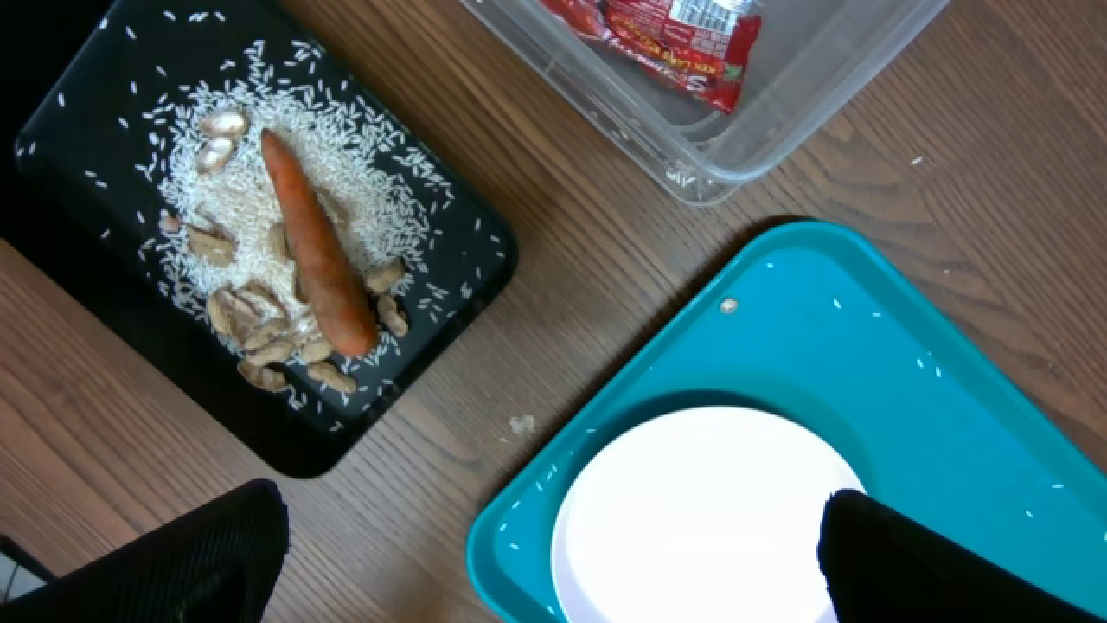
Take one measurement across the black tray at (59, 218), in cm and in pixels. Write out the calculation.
Real size ≈ 19.2 cm
Opposite edges: (94, 311), (333, 61)
Apparent size = sqrt((333 - 94)^2 + (311 - 61)^2) = 346 px
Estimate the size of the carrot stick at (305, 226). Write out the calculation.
Real size ≈ 13.4 cm
Opposite edges: (265, 130), (361, 355)
Apparent size = sqrt((361 - 265)^2 + (355 - 130)^2) = 245 px
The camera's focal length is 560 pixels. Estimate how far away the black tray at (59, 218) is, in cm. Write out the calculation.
Distance from the camera = focal length * real size / apparent size = 560 * 19.2 / 346 = 31.1 cm
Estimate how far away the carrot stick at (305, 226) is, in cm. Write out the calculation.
Distance from the camera = focal length * real size / apparent size = 560 * 13.4 / 245 = 30.6 cm
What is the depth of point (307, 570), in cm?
36.1
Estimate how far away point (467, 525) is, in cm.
35.0
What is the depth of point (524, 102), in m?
0.304
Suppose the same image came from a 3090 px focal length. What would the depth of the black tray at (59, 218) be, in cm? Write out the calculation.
Distance from the camera = focal length * real size / apparent size = 3090 * 19.2 / 346 = 171.5 cm
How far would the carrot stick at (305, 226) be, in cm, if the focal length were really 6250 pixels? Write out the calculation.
Distance from the camera = focal length * real size / apparent size = 6250 * 13.4 / 245 = 341.8 cm
